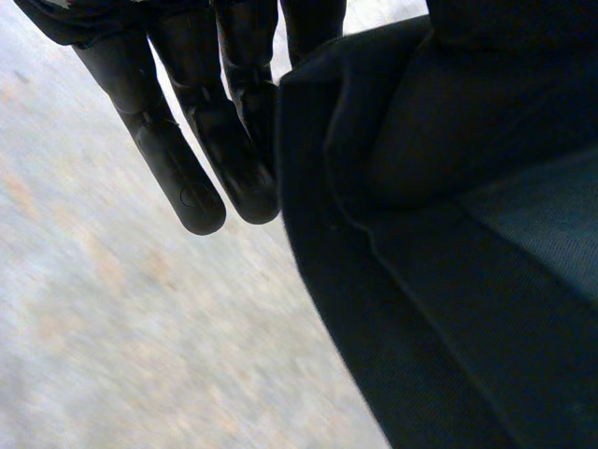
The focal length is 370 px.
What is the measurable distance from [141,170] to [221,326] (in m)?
0.241

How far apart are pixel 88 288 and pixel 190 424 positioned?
0.213 meters

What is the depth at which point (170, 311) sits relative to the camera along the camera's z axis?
0.472 metres

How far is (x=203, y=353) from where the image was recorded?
1.531 ft

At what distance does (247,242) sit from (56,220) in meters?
0.251

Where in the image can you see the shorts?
(448,281)

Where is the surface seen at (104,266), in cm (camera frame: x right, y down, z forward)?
(-25.4, 5.0, 47.4)

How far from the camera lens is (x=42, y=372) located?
43.8 centimetres

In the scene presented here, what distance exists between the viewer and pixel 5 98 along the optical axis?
1.655 ft

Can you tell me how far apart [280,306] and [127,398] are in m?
0.217

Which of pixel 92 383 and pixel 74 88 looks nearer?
pixel 92 383

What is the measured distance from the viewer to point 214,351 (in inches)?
18.46

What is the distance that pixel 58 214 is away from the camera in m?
0.480

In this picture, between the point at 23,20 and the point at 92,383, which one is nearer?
the point at 92,383

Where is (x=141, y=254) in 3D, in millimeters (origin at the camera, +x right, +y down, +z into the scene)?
(-209, 36, 483)

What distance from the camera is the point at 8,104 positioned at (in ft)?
1.652

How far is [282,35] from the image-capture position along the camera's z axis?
0.587 meters
